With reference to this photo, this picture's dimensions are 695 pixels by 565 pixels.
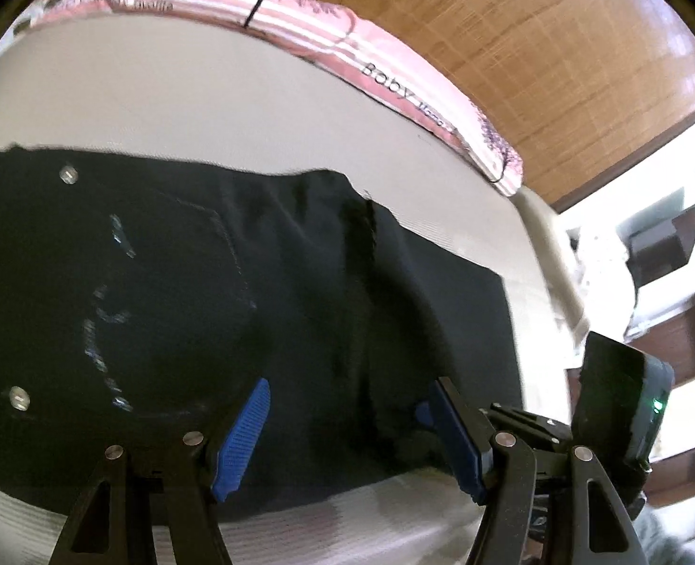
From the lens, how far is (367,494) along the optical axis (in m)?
0.155

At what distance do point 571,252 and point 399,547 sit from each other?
1.114 metres

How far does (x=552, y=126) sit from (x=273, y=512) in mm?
932

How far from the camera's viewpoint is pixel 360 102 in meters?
0.377

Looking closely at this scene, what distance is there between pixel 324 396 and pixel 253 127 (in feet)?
0.768

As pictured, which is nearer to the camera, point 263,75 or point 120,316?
point 120,316

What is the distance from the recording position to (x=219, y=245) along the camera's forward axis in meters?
0.159

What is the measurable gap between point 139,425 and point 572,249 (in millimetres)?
1303

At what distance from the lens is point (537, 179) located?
2.360ft

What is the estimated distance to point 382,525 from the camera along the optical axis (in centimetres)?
14.8

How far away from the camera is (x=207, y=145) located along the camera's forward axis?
196 millimetres

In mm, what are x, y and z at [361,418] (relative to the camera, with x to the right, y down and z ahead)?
(9, 87, 173)

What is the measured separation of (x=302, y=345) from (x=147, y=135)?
202 millimetres

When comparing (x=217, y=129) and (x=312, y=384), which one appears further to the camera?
(x=217, y=129)

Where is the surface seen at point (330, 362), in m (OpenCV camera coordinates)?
(-0.011, 0.050, 0.178)

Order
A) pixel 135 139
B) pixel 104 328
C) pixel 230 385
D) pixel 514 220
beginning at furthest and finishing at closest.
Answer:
pixel 514 220
pixel 135 139
pixel 230 385
pixel 104 328

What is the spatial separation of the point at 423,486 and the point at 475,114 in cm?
61.8

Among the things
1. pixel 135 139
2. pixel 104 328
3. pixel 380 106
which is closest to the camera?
pixel 104 328

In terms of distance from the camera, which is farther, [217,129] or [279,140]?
[279,140]

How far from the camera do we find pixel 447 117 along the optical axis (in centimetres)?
43.9

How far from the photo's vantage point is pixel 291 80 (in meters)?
0.299

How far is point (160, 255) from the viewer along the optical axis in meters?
0.130

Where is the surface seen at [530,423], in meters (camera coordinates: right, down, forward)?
(0.144, 0.107, 0.176)
